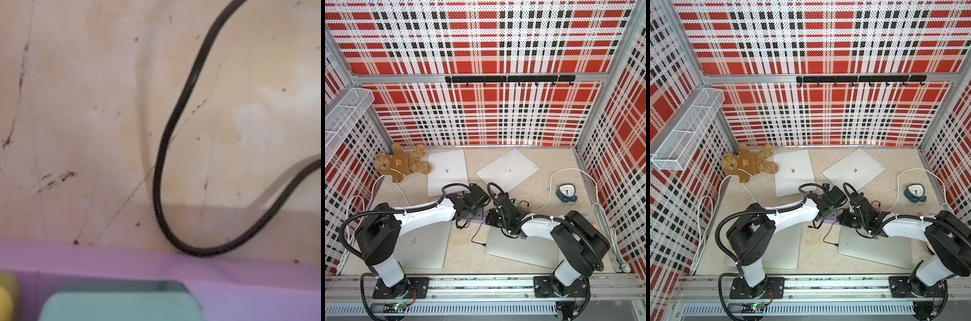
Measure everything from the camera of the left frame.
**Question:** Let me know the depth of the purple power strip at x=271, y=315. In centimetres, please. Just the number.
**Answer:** 12.2

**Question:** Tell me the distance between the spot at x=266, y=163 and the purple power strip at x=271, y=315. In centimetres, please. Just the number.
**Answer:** 5.3

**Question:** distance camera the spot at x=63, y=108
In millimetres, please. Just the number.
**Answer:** 142

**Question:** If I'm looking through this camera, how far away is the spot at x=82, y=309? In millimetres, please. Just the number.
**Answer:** 97

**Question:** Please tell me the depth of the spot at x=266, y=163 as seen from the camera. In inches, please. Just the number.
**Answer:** 6.1

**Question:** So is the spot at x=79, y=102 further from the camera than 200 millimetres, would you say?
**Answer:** no

